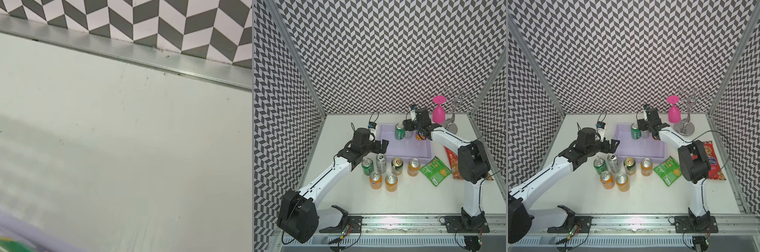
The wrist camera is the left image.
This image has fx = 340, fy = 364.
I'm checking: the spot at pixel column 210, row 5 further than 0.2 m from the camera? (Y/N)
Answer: Y
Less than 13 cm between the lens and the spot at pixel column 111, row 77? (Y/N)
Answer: N
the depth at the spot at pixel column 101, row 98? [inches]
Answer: around 12.3 in
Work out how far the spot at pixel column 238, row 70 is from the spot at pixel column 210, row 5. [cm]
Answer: around 6.8 cm
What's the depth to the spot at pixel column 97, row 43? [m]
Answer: around 0.344 m
